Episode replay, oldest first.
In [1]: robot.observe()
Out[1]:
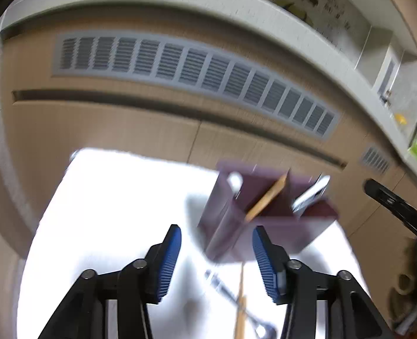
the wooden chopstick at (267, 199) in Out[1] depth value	227mm.
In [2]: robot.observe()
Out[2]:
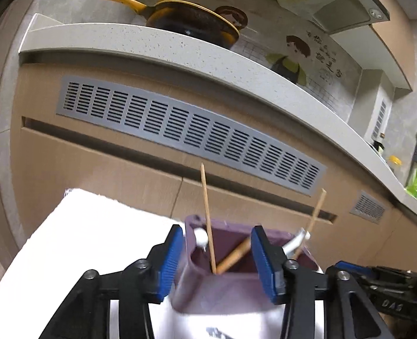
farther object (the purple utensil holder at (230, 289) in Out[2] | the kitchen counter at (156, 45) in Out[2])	The kitchen counter.
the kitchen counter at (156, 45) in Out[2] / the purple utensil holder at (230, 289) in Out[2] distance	341mm.
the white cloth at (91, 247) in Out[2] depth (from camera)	213mm.
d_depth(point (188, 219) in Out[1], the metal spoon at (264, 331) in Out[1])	115mm.
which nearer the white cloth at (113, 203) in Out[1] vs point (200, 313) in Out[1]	Point (200, 313) in Out[1].
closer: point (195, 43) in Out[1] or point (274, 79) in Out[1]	Point (195, 43) in Out[1].
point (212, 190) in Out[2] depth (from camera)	349mm.
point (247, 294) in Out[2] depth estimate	169mm.
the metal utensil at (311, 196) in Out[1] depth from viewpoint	252mm.
